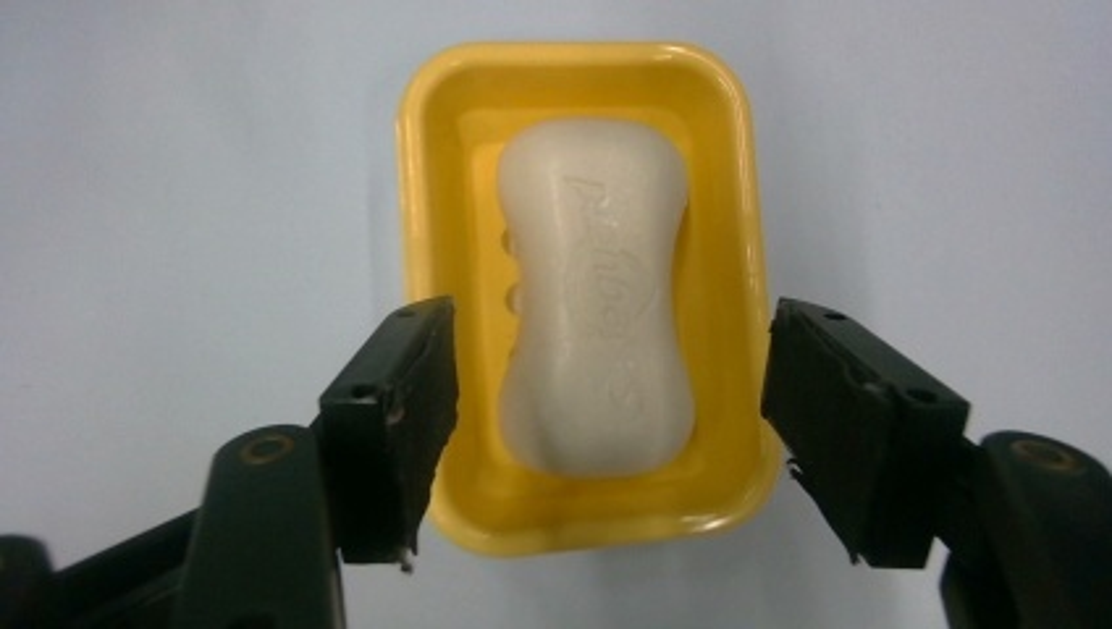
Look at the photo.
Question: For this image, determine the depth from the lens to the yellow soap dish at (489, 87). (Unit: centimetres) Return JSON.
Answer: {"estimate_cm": 15.2}

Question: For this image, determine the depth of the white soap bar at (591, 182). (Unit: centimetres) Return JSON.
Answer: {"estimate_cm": 13.9}

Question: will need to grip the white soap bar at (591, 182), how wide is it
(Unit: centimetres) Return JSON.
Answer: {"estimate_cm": 4.0}

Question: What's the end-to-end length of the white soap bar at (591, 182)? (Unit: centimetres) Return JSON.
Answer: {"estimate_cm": 8.9}

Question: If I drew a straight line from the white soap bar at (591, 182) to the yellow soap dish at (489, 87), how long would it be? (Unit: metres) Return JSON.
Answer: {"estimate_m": 0.041}

